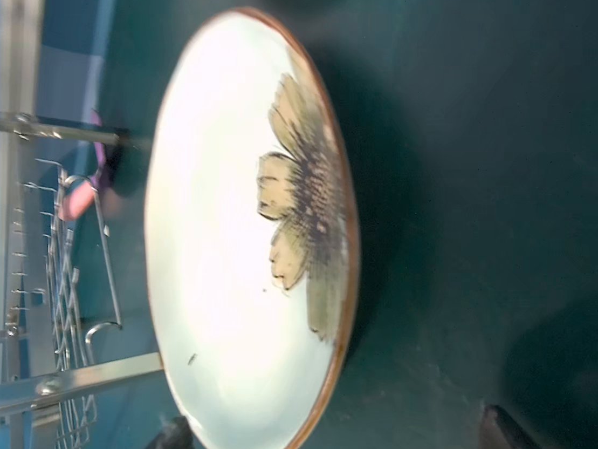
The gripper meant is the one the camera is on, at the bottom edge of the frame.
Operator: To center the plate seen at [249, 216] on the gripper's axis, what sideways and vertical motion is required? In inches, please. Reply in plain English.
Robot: Roughly 1.5 inches to the left and 0.3 inches up.
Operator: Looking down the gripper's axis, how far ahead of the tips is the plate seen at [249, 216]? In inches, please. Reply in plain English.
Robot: Approx. 4.1 inches.
